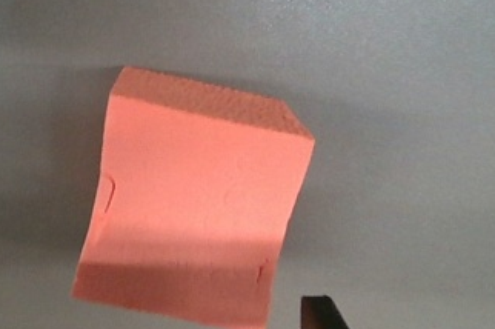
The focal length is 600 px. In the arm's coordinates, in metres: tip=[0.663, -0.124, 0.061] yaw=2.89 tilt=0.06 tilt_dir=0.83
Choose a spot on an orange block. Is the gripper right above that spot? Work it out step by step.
Orange block: at (194, 202)
Where the gripper would land: (134, 270)
Error right in the picture ≈ 0.019 m
Error up in the picture ≈ 0.022 m
Picture right, in the arm's axes = (cos(yaw), sin(yaw)) = (cos(2.89), sin(2.89)) = (-0.969, 0.249)
Picture up, in the arm's axes = (-sin(yaw), cos(yaw)) = (-0.249, -0.969)
Move = error right × picture right + error up × picture up = 0.019 × (-0.969, 0.249) + 0.022 × (-0.249, -0.969) = (-0.024, -0.017) m
New position = tip + move = (0.663, -0.124) + (-0.024, -0.017) = (0.639, -0.141) m
Distance to move = √((-0.024)² + (-0.017)²) = 0.029 m
Lined up (within 0.02 m)? 0.029 ≥ 0.02, so no
